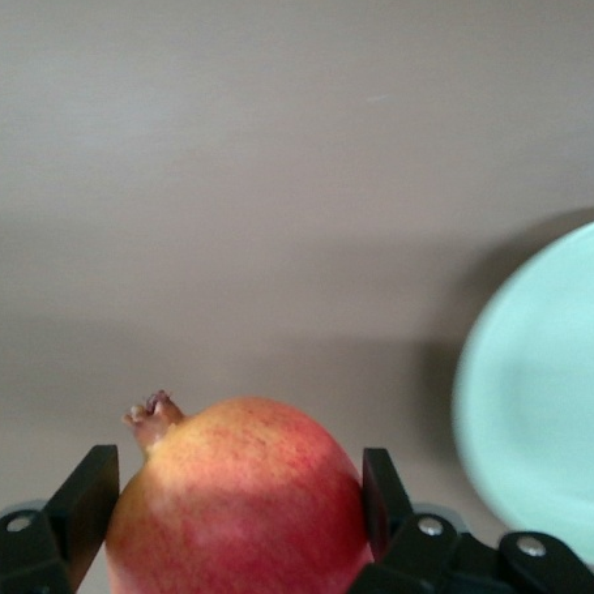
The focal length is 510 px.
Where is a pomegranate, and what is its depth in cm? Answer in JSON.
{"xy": [240, 501], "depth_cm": 12.0}
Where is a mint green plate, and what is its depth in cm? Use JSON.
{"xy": [575, 392], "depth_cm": 31.3}
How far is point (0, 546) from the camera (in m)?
0.104
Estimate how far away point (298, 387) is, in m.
0.337
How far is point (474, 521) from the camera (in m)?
0.344
